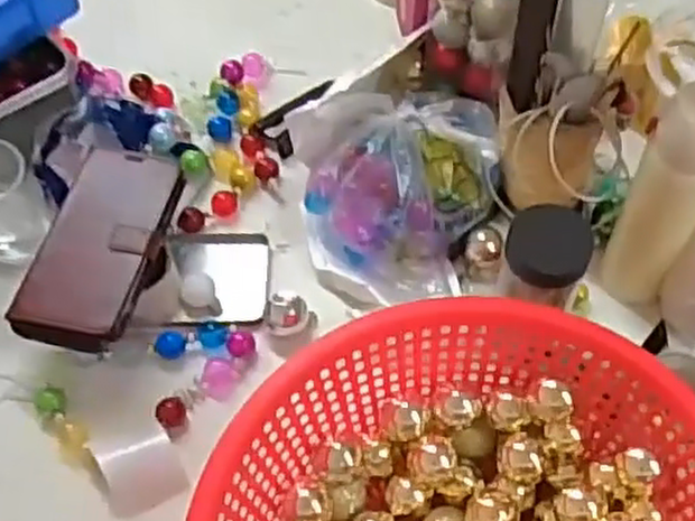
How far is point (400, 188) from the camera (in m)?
0.724
